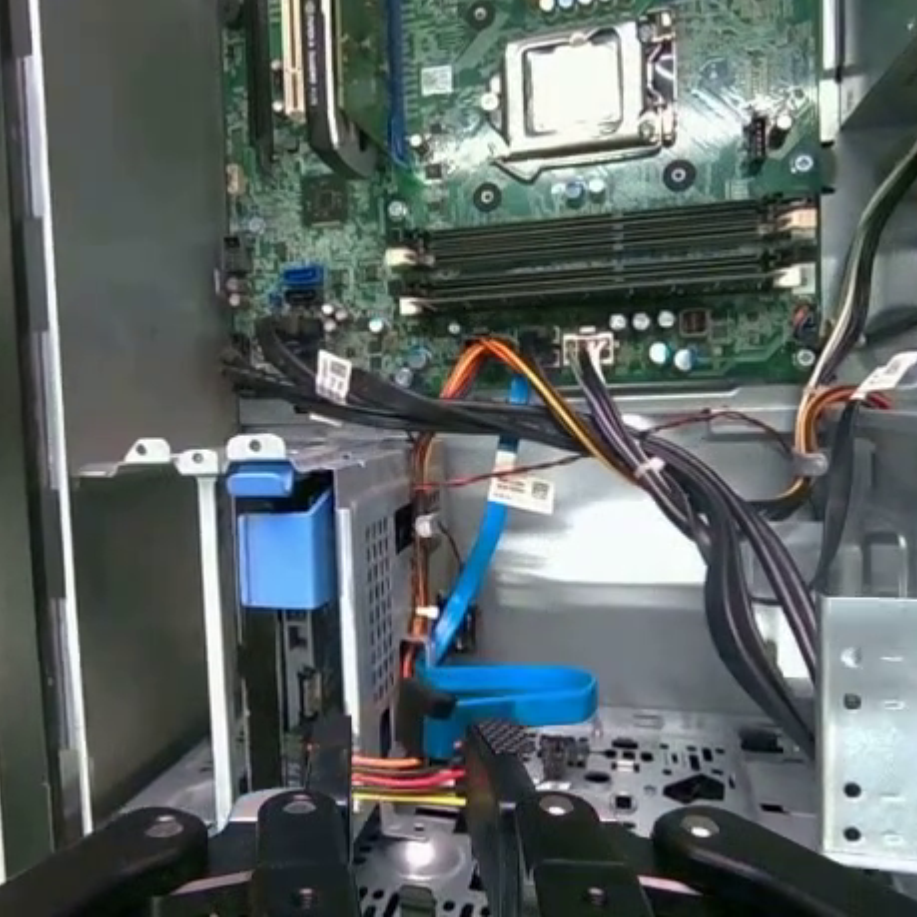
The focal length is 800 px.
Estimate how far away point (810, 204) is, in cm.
28.3
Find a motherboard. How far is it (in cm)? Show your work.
Location: (560, 156)
Endpoints: (226, 175), (822, 175)
Apparent span = 822 - 226 = 596 px
True span ~ 24.4 cm
Distance from the camera = focal length * true span / apparent span = 800 * 24.4 / 596 = 32.8 cm
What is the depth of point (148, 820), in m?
0.11
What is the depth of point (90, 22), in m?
0.25
